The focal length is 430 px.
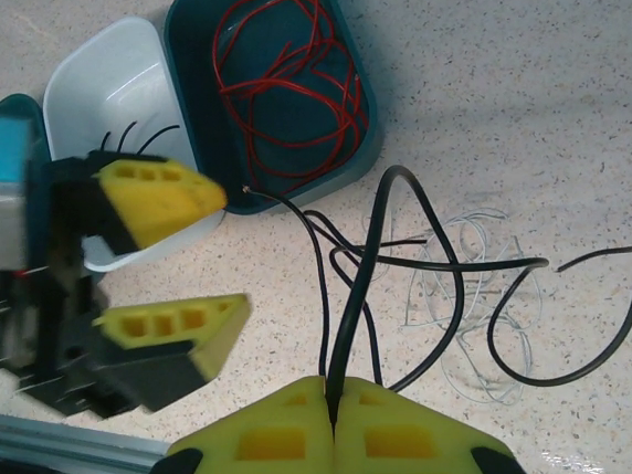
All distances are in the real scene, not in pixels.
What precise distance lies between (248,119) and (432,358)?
28.8 centimetres

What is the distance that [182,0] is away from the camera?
16.44 inches

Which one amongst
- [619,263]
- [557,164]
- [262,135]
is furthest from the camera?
[262,135]

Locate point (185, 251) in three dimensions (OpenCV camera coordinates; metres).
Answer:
(-0.137, 0.015, 0.457)

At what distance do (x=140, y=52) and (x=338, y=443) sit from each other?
0.515m

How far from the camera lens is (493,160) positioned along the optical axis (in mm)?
350

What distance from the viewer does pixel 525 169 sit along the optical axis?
1.113 ft

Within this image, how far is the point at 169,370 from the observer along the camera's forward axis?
0.575 ft

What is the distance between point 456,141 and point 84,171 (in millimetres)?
280

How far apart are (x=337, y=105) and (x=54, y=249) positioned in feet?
0.814

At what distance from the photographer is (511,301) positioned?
0.332 m

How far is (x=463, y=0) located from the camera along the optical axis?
37.6cm

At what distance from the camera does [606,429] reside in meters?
0.297

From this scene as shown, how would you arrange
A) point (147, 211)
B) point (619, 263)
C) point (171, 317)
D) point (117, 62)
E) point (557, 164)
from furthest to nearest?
point (117, 62)
point (557, 164)
point (619, 263)
point (147, 211)
point (171, 317)

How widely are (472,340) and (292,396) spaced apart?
0.293 meters

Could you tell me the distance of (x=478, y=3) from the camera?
1.213 feet

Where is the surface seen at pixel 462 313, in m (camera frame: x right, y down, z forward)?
(0.117, 0.061, 0.342)

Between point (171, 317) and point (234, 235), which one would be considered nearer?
point (171, 317)

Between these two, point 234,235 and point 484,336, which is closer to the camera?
point 484,336

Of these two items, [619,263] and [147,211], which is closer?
[147,211]

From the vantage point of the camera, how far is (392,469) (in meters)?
0.059

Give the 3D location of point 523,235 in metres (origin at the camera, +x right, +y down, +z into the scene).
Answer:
(0.163, -0.001, 0.334)
